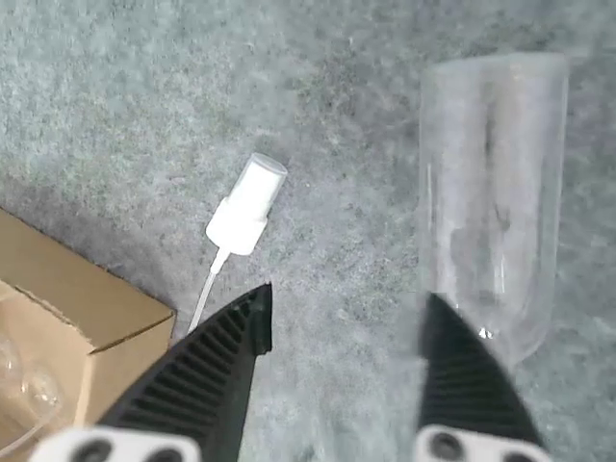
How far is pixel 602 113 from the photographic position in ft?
0.476

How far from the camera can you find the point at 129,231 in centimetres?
24.0

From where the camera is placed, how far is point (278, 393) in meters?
0.220

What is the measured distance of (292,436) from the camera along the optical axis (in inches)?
8.68

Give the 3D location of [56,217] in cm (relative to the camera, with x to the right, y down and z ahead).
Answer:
(-15.7, -0.9, 26.1)

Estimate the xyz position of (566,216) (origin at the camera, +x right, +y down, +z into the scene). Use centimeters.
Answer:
(8.8, -0.6, 15.4)

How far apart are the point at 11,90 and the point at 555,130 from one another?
0.290m

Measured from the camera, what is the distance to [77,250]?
0.259 m

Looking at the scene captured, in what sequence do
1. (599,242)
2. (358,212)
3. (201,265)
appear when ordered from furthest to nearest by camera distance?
(201,265)
(358,212)
(599,242)

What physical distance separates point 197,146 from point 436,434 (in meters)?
0.176

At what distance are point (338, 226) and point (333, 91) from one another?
57 mm

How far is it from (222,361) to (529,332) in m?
0.121

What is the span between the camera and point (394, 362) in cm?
19.0

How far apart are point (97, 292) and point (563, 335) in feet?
0.703

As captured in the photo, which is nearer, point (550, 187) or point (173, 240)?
point (550, 187)

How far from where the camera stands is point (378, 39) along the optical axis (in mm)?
169

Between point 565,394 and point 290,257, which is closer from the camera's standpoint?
point 565,394

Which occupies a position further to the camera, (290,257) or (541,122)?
(290,257)

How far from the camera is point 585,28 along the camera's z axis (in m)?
0.143

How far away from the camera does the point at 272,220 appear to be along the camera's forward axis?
204mm

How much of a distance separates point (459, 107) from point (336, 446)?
16.3 cm

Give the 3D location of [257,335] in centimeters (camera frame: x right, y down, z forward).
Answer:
(-1.7, 2.9, 12.1)

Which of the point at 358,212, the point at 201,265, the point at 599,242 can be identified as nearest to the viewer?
the point at 599,242
